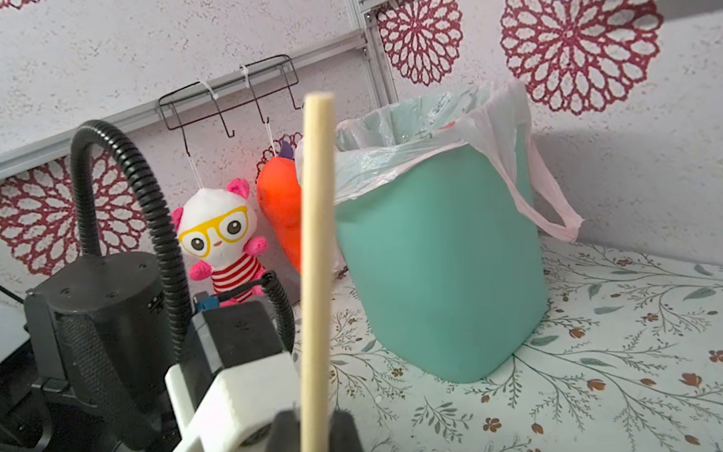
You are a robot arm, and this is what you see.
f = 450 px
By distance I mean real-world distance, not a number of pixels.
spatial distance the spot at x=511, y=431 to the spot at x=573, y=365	101 mm
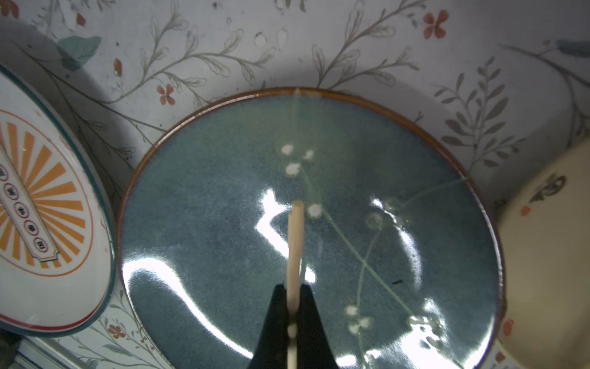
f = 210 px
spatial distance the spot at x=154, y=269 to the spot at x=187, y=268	19 mm
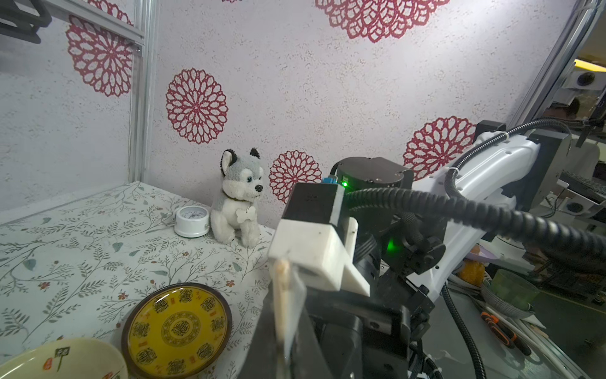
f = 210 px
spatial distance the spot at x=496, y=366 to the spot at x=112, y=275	772 mm
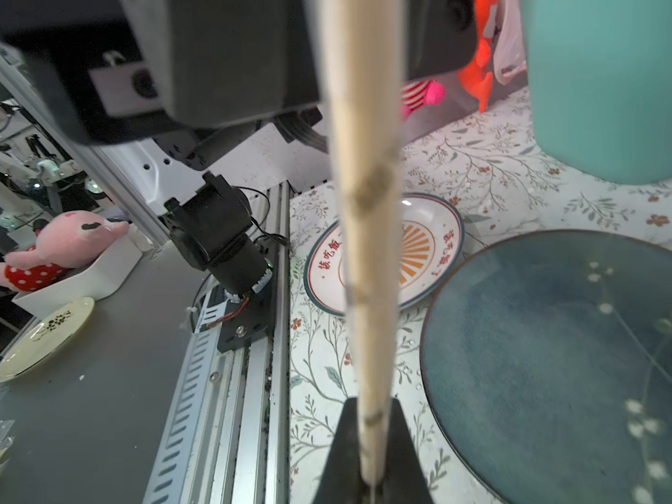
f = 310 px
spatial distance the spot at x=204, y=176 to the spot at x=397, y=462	365 mm
